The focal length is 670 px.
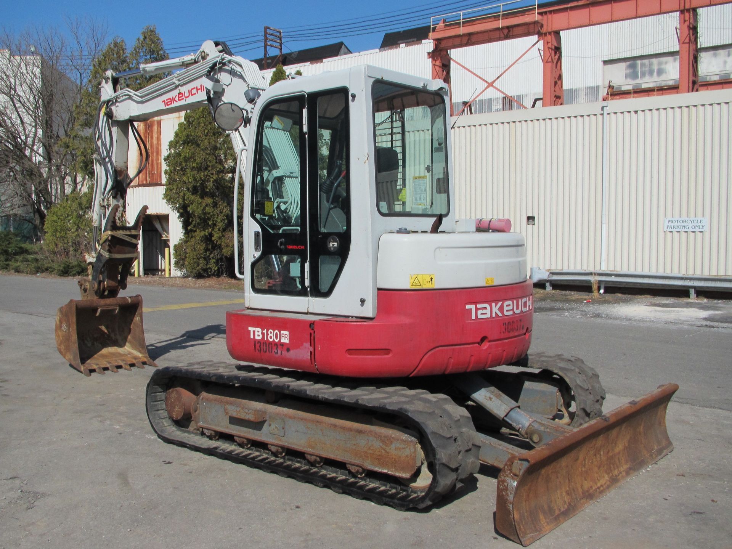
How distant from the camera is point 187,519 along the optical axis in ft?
14.3

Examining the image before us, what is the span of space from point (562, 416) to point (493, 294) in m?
2.18

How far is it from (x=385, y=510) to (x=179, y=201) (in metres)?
18.8

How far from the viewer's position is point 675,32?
31.8m

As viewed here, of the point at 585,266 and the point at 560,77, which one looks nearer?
the point at 585,266

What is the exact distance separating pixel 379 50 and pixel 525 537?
38.8 meters

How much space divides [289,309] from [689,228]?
13632mm

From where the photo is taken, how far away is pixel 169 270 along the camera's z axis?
2572cm

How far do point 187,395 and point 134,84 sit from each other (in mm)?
25593

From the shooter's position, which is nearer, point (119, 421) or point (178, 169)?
point (119, 421)

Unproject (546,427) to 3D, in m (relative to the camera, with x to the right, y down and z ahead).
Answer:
(1.29, 1.10, 4.81)

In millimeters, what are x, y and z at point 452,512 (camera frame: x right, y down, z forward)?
(578, 1585, 4488)

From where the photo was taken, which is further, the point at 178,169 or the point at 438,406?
the point at 178,169

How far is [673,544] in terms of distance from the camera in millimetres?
4000

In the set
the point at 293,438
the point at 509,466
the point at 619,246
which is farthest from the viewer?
the point at 619,246

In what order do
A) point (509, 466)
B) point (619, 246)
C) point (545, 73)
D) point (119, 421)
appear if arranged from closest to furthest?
point (509, 466) < point (119, 421) < point (619, 246) < point (545, 73)

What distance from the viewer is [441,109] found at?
212 inches

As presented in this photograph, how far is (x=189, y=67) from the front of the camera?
7.63 metres

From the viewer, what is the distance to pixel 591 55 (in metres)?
33.8

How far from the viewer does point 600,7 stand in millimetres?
20609

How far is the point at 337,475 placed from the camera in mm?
4801

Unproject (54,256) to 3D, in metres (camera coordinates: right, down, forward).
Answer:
(-12.11, -0.72, 26.16)

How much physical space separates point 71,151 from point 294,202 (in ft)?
92.6
